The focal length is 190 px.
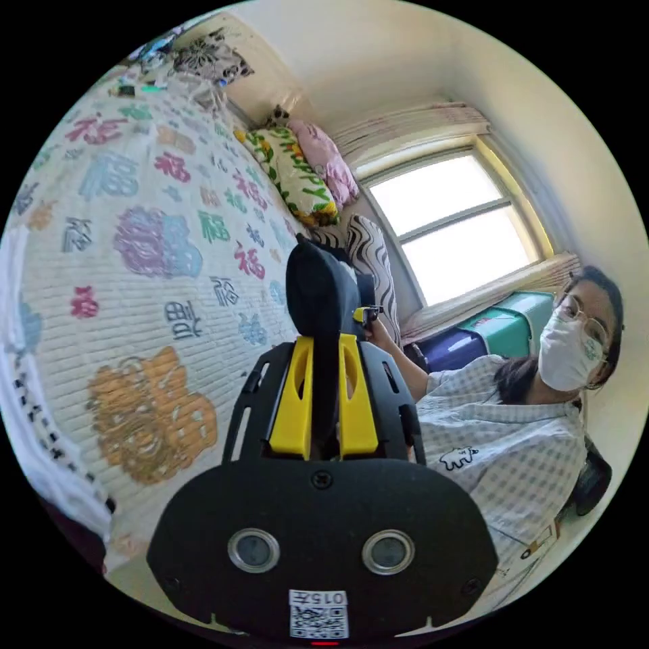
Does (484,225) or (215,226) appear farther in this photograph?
(484,225)

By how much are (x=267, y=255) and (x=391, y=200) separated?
187.2 centimetres

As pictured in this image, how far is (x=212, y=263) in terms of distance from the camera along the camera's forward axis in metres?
0.41

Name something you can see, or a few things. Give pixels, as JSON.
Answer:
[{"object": "black t-shirt", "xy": [318, 291]}]

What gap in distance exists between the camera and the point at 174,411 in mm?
226

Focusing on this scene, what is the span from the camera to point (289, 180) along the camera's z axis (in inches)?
42.94

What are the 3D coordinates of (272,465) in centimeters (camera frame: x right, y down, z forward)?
(-1.7, 4.2, 4.9)

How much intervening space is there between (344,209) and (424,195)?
38.87 inches

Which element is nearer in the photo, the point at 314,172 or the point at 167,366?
the point at 167,366

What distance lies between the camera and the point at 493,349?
87.6 centimetres

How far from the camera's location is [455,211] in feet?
5.08

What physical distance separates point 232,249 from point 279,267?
247 mm

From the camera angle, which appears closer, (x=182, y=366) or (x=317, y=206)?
(x=182, y=366)

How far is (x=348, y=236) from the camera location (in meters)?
1.33

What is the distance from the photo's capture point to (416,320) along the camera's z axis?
4.970 feet

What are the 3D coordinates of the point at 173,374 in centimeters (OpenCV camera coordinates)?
(-25.7, 7.2, 25.0)

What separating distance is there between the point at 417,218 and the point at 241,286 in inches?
80.41

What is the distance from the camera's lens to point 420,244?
1.75 metres
